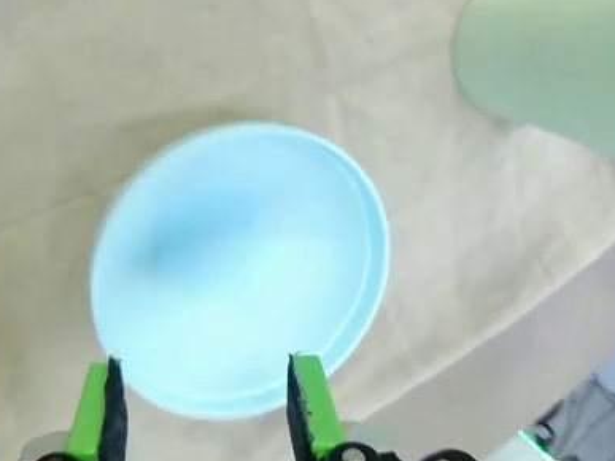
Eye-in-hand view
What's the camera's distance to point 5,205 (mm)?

Its depth is about 203 millimetres.

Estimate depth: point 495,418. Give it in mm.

Around 405 millimetres.

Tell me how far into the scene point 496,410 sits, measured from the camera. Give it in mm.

Somewhere near 403 millimetres.

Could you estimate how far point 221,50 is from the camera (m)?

Roughly 0.222 metres from the viewpoint.

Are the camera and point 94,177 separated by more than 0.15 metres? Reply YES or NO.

YES

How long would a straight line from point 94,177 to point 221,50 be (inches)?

Best guess: 2.8 inches.

